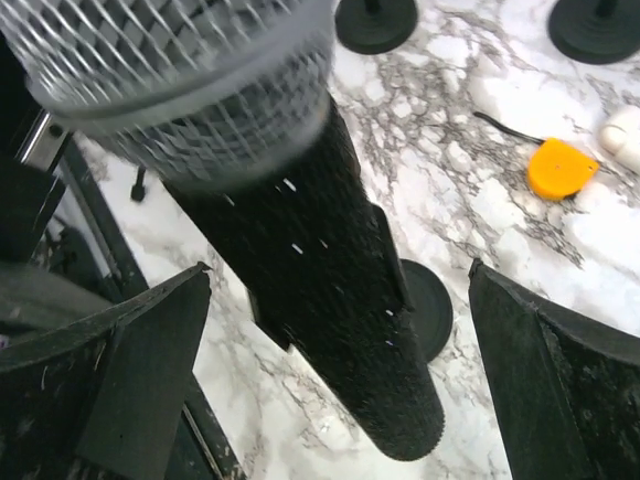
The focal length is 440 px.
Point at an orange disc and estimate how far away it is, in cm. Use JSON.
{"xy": [561, 166], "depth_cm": 43.0}
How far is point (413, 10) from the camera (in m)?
0.538
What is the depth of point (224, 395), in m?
0.438
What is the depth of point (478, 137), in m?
0.479
